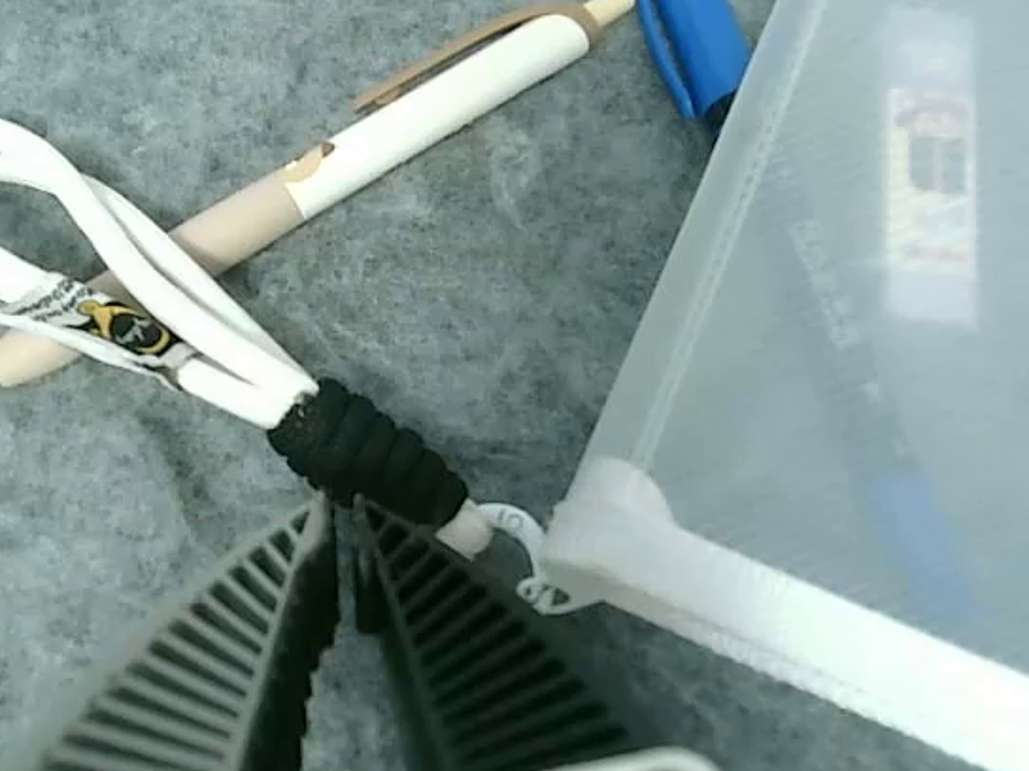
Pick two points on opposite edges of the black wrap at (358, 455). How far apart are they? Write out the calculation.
Actual span ~ 3.5 cm
Edges: (292, 410), (452, 519)
Span in the image = sqrt((452 - 292)**2 + (519 - 410)**2) = 194 px
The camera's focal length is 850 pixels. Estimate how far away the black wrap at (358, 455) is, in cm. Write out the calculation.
Depth = focal length * actual span / span in the image = 850 * 3.5 / 194 = 15.3 cm
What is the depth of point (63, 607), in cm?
17.2
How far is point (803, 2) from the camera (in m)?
0.158
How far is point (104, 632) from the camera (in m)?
0.170
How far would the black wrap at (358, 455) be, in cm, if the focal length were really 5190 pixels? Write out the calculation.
Depth = focal length * actual span / span in the image = 5190 * 3.5 / 194 = 93.6 cm
